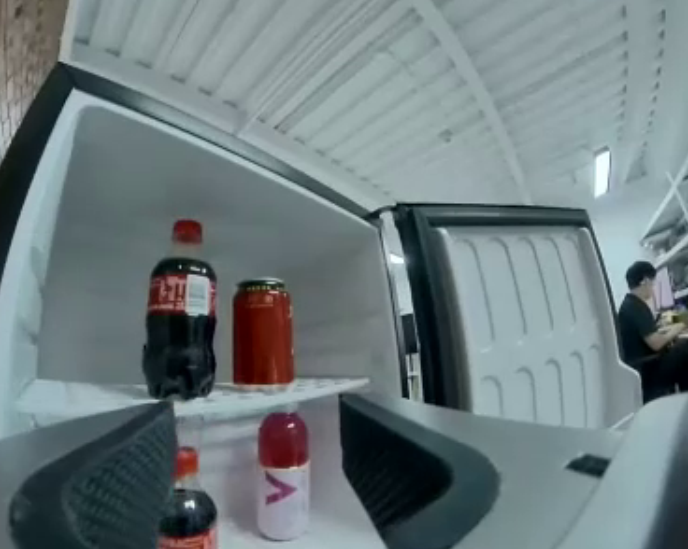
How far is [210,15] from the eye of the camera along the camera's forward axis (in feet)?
3.540

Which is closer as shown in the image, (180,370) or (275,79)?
(180,370)

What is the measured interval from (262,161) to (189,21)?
5.566ft

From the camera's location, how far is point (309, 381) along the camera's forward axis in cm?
30.8

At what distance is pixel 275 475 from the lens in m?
0.289

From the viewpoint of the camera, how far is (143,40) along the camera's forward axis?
1.039 metres

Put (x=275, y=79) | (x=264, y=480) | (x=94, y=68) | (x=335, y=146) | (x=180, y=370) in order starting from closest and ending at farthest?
(x=180, y=370)
(x=264, y=480)
(x=94, y=68)
(x=275, y=79)
(x=335, y=146)

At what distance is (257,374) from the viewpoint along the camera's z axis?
0.255 meters

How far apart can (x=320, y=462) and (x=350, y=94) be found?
2.224 meters

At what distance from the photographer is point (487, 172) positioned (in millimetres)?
3232

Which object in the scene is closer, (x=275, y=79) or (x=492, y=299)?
(x=492, y=299)

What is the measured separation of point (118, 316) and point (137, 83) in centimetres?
182.4

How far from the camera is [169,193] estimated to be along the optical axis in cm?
22.1

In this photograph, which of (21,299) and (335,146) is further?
(335,146)

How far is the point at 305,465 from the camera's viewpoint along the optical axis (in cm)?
31.3

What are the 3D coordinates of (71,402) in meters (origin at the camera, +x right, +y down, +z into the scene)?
(-0.155, 0.083, 0.109)

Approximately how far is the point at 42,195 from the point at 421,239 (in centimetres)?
37.5

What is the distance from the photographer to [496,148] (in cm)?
281.5

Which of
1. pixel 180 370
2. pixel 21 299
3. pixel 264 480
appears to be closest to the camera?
pixel 21 299

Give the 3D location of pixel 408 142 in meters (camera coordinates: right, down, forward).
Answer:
(0.645, -1.202, 2.575)

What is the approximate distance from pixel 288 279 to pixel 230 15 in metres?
1.646

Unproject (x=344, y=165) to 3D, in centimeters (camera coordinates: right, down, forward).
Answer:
(4.4, -107.6, 274.2)

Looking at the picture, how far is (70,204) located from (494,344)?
0.517m
